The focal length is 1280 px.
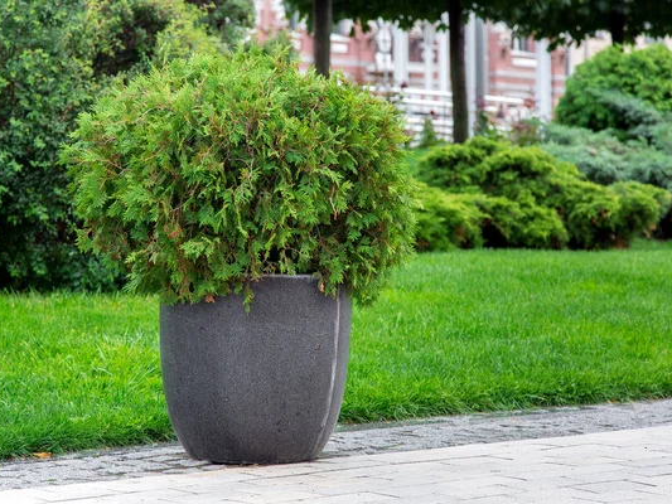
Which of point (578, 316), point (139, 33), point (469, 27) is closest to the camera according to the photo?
point (578, 316)

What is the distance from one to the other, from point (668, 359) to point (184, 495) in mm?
4995

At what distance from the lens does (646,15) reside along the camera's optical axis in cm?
2178

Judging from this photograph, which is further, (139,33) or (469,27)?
(469,27)

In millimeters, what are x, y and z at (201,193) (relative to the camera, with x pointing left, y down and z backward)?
(588, -256, -5573)

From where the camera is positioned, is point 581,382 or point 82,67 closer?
point 581,382

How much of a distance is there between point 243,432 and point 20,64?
547 centimetres

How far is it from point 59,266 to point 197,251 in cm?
542

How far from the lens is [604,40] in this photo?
53.2m

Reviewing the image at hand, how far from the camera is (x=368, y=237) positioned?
590 centimetres

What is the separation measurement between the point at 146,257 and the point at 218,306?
394 mm

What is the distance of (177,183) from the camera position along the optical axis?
5630 mm

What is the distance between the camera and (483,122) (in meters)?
21.7

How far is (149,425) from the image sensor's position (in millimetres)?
6644

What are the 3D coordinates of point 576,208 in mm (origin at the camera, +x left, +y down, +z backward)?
(-2948, -532, -15685)

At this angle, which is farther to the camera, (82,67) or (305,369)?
(82,67)

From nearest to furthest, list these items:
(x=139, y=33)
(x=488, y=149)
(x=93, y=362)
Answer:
(x=93, y=362) → (x=139, y=33) → (x=488, y=149)

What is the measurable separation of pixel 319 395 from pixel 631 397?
10.3ft

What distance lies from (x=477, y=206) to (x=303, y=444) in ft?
32.3

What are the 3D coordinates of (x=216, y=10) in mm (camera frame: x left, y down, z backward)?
(1608, -3242, -17158)

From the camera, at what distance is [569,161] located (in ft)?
59.2

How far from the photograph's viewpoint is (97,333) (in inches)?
346

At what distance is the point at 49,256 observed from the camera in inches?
419
